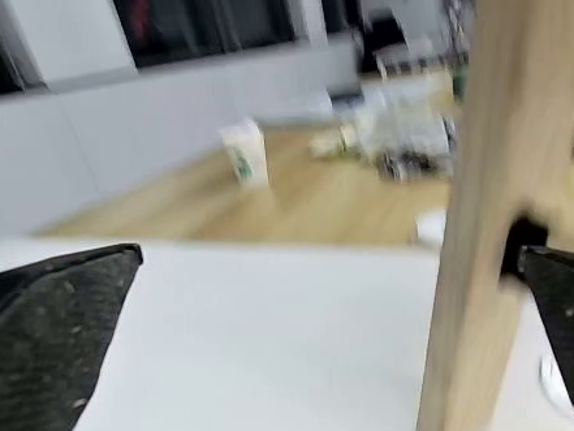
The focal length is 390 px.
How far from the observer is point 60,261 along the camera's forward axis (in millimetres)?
76

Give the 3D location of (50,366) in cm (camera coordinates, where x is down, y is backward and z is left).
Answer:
(2.5, -7.0, 3.9)

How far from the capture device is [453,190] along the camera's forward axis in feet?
0.402

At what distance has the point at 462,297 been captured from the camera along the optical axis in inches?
5.34

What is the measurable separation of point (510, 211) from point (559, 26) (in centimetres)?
4.8

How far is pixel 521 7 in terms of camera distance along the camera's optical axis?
0.087 meters

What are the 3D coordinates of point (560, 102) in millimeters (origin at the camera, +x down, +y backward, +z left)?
(-30, -98, -71)

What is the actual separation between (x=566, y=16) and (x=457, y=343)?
11.6cm

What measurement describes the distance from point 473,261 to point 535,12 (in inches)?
2.78

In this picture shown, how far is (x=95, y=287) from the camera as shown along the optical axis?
8.3cm

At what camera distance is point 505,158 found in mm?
101

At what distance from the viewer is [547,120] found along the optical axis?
9.9cm

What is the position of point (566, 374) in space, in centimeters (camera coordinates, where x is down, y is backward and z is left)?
(3.3, -7.7, -5.8)

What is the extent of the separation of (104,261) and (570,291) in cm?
9.6

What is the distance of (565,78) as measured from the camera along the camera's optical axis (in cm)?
9.5

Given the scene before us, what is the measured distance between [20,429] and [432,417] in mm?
175

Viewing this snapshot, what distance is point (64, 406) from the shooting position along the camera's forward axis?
74 millimetres
